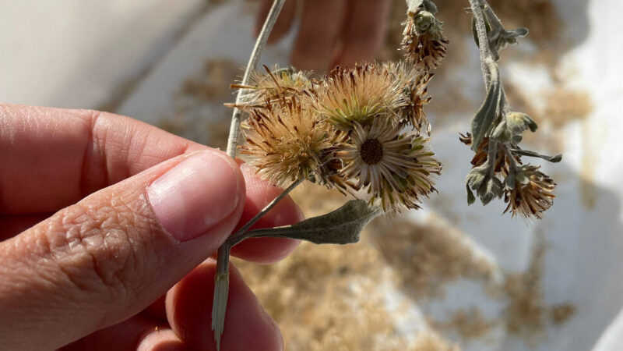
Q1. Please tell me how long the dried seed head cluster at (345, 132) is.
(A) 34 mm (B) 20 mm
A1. A

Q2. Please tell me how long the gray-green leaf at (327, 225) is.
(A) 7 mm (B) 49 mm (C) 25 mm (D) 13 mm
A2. C

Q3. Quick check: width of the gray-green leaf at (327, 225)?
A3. 6 mm.

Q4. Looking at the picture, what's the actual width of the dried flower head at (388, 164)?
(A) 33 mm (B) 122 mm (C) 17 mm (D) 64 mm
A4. C

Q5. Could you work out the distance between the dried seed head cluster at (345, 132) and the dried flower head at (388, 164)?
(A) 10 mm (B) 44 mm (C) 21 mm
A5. A

